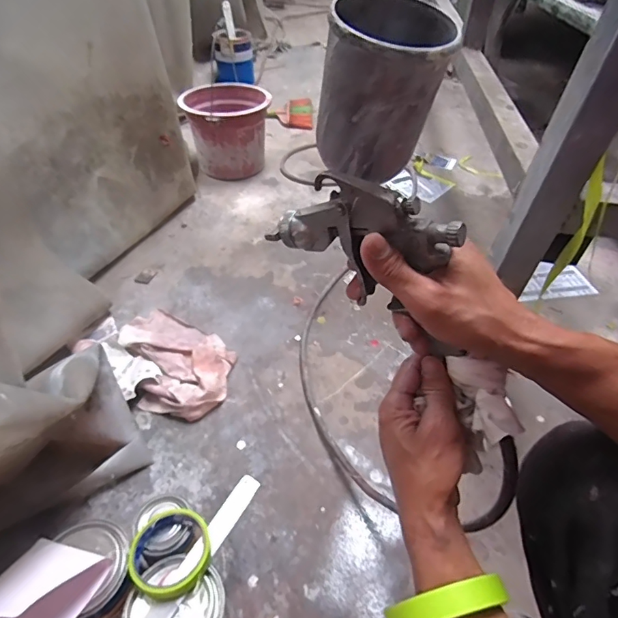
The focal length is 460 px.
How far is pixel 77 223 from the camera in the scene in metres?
1.036

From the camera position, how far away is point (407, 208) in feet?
0.944

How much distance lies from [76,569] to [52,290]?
572 millimetres

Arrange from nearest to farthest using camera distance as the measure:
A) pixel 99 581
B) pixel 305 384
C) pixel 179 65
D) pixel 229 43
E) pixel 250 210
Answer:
1. pixel 99 581
2. pixel 305 384
3. pixel 250 210
4. pixel 179 65
5. pixel 229 43

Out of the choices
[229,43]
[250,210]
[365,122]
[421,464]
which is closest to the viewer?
[365,122]

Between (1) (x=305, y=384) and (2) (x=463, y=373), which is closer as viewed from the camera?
(2) (x=463, y=373)

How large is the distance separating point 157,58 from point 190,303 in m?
0.591

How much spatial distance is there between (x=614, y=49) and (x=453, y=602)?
51.2 cm

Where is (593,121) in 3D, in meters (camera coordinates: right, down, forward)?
(0.301, -0.199, 0.485)

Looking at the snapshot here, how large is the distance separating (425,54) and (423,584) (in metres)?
0.343

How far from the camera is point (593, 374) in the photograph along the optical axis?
0.296 metres

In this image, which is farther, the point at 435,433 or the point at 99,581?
the point at 99,581

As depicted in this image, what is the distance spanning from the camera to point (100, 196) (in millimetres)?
1088

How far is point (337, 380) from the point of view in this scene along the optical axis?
906 mm

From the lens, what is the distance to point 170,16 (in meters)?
1.751

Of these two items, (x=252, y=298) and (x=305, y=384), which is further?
(x=252, y=298)

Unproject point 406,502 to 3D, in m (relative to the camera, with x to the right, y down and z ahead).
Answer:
(0.072, 0.142, 0.338)

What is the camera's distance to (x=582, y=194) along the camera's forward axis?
1.805ft

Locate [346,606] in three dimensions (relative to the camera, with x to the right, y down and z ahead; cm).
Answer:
(5.1, 40.3, 62.3)

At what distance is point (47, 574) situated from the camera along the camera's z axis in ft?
1.625

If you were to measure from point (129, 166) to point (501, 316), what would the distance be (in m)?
1.078

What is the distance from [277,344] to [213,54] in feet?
6.063

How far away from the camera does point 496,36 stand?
2.077m
